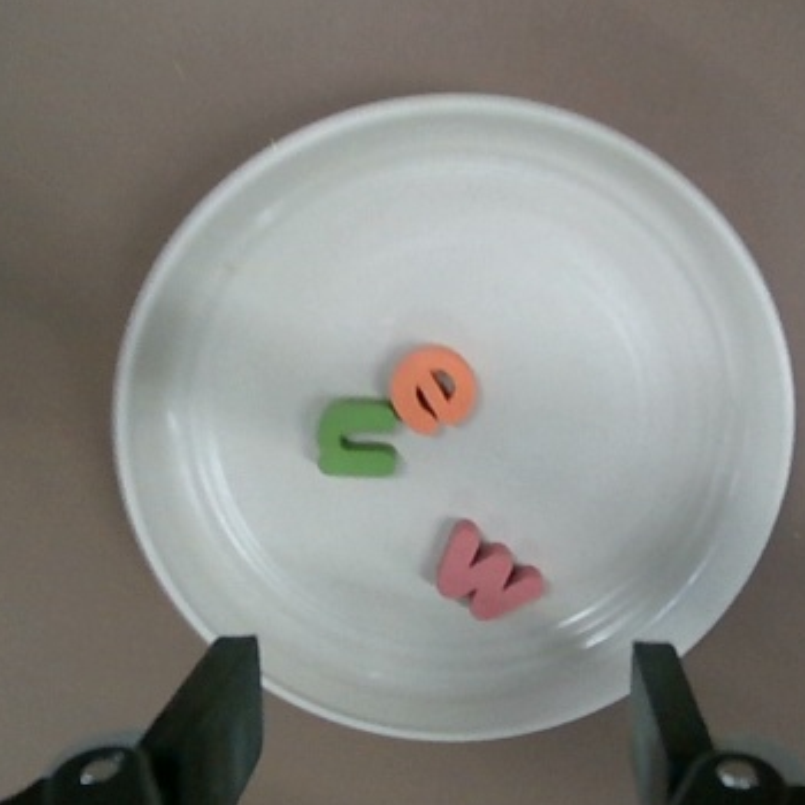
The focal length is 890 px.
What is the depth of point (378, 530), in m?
0.29
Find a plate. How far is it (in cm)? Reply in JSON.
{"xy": [500, 228], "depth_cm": 26.6}
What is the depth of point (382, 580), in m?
0.29
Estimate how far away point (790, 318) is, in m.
0.29
